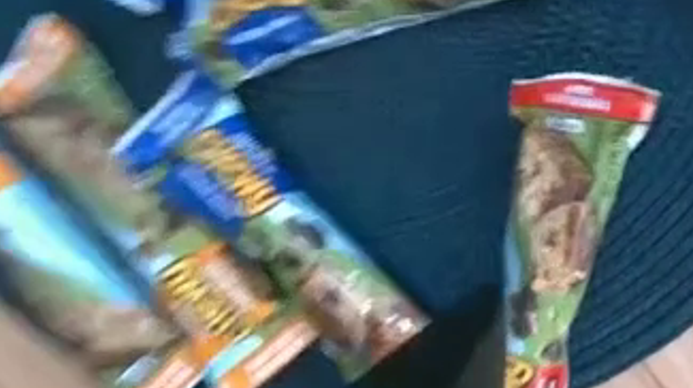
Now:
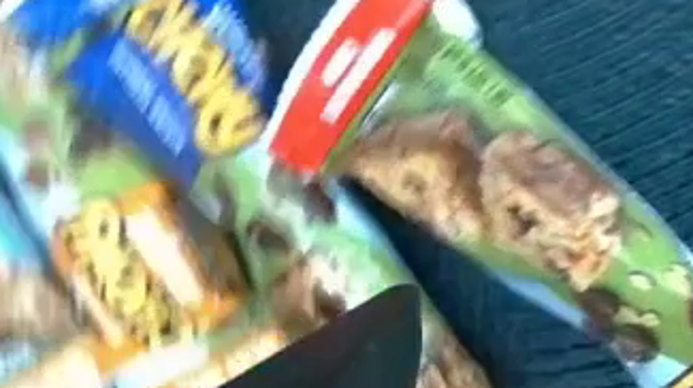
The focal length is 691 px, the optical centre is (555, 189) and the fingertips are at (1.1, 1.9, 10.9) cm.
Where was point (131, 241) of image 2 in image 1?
[206, 280]
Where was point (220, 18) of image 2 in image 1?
[242, 138]
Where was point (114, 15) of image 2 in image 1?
[177, 147]
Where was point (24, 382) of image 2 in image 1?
[147, 383]
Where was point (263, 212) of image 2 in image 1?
[283, 246]
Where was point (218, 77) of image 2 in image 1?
[245, 173]
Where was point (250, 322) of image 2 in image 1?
[287, 315]
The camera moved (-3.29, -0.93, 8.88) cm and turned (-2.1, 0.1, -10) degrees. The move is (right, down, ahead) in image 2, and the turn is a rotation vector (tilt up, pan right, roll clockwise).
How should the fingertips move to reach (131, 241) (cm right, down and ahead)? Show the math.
In image 1: (206, 280)
Lens distortion: small
Corrected for the turn = (206, 280) rotated by (2.1, -0.1, 10) degrees = (197, 193)
Shift in x = 197 - 131 = 66 px
Pixels from centre = 197 - 555 = -358 px
Depth = (focal length × move right - pixels from centre × move ahead) / shift = (691 × (-3.29) - (-358) × 8.88) / 66 = (-2273.39 - (-3179.04)) / 66 = 905.65 / 66 = 13.7 cm
Right of the camera = (x - centre x) × depth / focal length = (131 - 555) × 13.7 / 691 = -8.4 cm
Down from the camera = (y - centre y) × depth / focal length = (241 - 189) × 13.7 / 691 = 1.0 cm
From the fingertips = (right, down, depth) - fingertips = (-8.4, 1.0, 13.7) - (1.1, 1.9, 10.9) = (-9.5, -0.9, 2.8) cm
Would the fingertips close on that exact spot? no
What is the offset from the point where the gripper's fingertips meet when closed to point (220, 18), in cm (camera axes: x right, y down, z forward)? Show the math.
In image 1: (242, 138)
Lens distortion: small
Corrected for the turn = (242, 138) rotated by (2.1, -0.1, 10) degrees = (255, 58)
Shift in y = 58 - 18 = 40 px
Pixels from centre = 58 - 189 = -131 px
Depth = (focal length × move down - pixels from centre × move ahead) / shift = (691 × (-0.93) - (-131) × 8.88) / 40 = (-642.63 - (-1163.28)) / 40 = 520.65 / 40 = 13.0 cm
Right of the camera = (x - centre x) × depth / focal length = (220 - 555) × 13.0 / 691 = -6.3 cm
Down from the camera = (y - centre y) × depth / focal length = (18 - 189) × 13.0 / 691 = -3.2 cm
From the fingertips = (right, down, depth) - fingertips = (-6.3, -3.2, 13.0) - (1.1, 1.9, 10.9) = (-7.4, -5.1, 2.1) cm
Would the fingertips close on that exact spot? no
